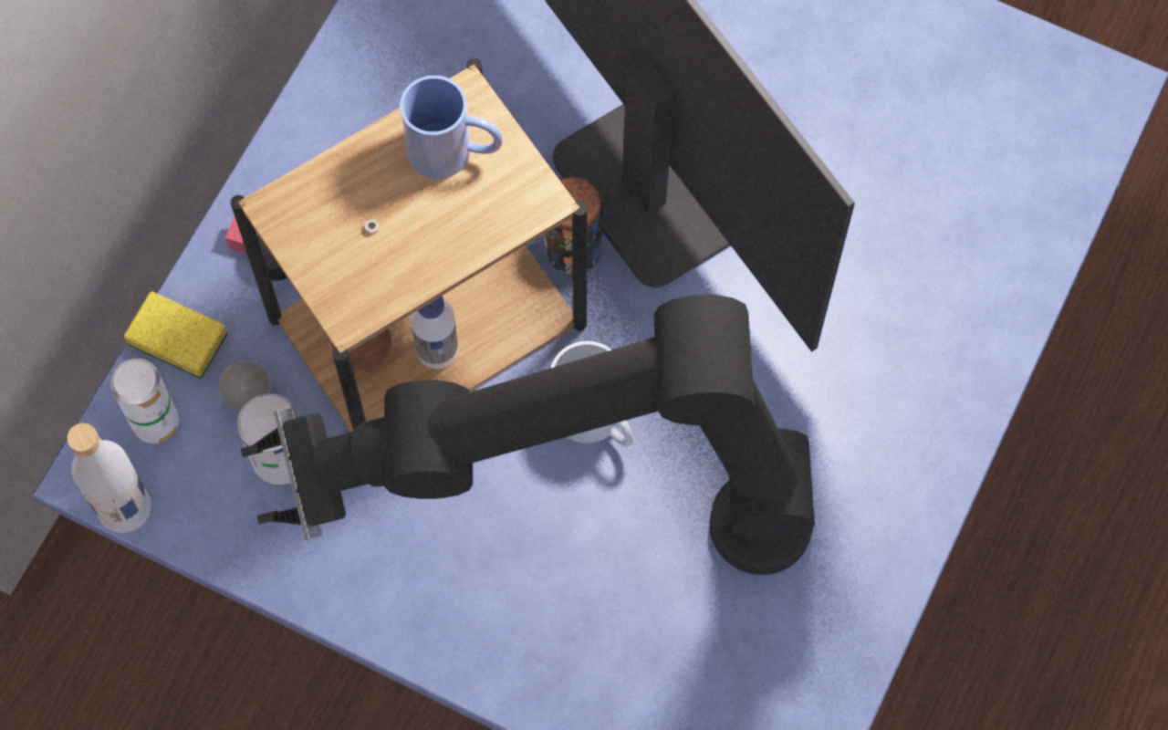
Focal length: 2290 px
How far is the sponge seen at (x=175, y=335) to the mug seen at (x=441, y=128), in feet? 1.4 ft
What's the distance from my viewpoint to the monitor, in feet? 8.1 ft
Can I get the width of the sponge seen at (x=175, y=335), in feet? 0.2 ft
